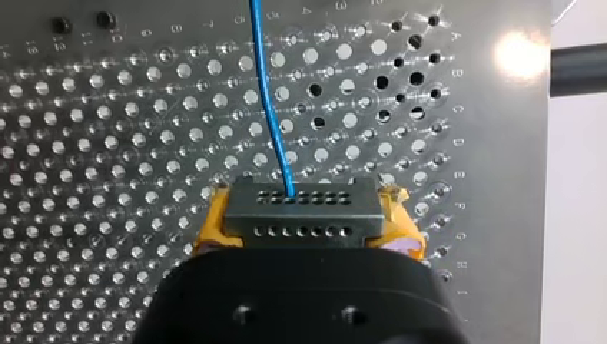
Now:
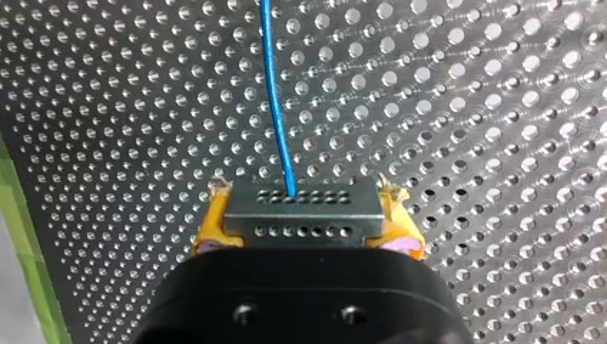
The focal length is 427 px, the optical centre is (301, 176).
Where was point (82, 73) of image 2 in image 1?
out of view
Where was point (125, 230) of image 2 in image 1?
out of view
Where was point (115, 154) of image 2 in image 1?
out of view
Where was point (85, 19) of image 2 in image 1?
out of view
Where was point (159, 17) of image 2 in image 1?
out of view
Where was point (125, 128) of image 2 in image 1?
out of view
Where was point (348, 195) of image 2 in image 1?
on the gripper
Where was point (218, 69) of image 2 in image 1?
out of view
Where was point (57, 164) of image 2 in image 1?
out of view
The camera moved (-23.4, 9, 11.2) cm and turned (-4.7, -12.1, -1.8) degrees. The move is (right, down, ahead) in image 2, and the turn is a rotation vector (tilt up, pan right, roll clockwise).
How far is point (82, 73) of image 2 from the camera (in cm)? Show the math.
In image 1: out of view, so can't triangulate
Estimated depth ≈ 36.0 cm
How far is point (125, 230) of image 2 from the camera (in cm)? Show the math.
In image 1: out of view, so can't triangulate
Estimated depth ≈ 40.5 cm
